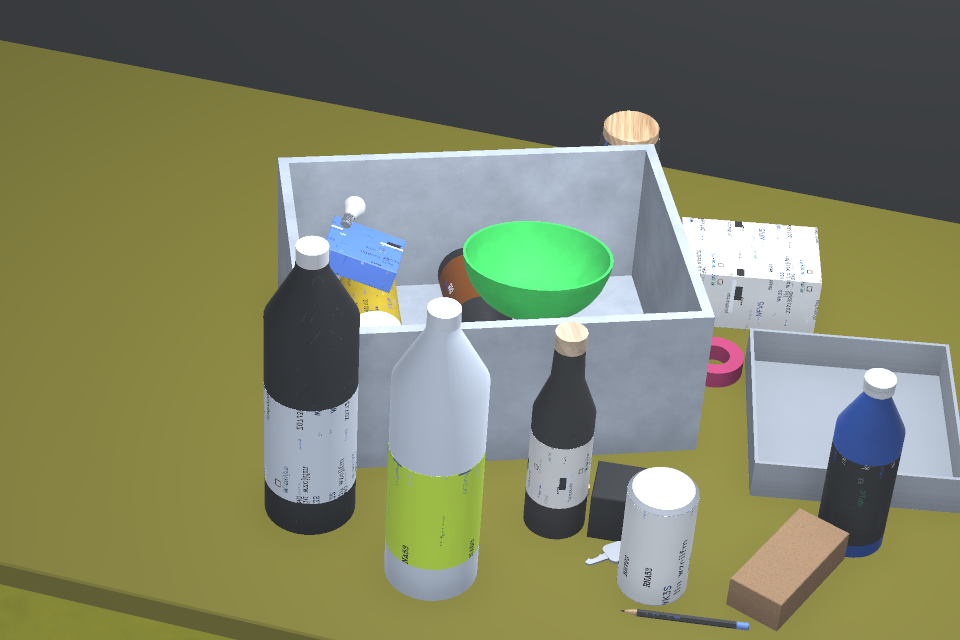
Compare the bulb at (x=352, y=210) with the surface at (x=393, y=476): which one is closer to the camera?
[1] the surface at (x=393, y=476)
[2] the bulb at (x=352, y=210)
1
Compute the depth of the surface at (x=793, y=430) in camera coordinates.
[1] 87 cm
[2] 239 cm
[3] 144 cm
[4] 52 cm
2
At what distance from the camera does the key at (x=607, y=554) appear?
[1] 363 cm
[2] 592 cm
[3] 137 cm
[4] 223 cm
4
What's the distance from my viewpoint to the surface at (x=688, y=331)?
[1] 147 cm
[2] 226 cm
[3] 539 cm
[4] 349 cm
2
